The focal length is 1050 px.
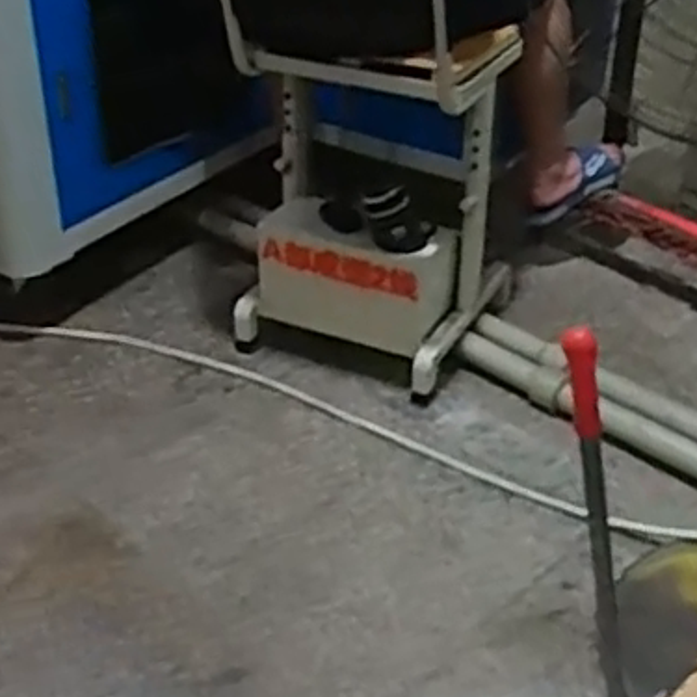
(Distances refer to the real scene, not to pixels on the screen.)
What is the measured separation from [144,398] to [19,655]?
578 millimetres

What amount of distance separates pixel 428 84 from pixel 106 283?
81.4 cm

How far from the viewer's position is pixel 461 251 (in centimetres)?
181.6

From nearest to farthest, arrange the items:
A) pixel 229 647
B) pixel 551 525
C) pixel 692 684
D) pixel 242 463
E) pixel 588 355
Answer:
pixel 692 684
pixel 588 355
pixel 229 647
pixel 551 525
pixel 242 463

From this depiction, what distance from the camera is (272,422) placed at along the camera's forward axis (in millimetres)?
1805

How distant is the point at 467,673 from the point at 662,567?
31.9 cm

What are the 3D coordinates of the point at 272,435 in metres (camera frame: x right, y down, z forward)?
(-0.126, 0.145, 1.774)

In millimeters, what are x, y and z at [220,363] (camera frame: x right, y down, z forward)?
(-233, 26, 1942)

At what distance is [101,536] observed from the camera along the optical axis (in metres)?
1.568

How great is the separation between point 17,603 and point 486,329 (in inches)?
35.45

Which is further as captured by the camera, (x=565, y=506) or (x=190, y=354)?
(x=190, y=354)

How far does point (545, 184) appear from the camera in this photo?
6.670 feet

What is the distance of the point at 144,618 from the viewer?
1457mm

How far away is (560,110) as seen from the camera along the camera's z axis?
1960 mm

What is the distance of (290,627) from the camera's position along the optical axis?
1.426 m

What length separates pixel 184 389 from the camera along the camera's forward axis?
6.211 ft

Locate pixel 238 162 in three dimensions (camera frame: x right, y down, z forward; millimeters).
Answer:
(-218, -370, 2088)

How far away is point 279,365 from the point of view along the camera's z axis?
1.926 meters

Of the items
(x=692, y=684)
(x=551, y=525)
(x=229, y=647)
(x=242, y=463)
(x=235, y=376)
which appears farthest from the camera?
(x=235, y=376)

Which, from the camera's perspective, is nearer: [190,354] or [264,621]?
[264,621]

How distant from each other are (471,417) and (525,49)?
0.629 metres

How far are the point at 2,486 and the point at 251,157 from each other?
0.794 metres

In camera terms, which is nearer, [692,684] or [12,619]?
[692,684]
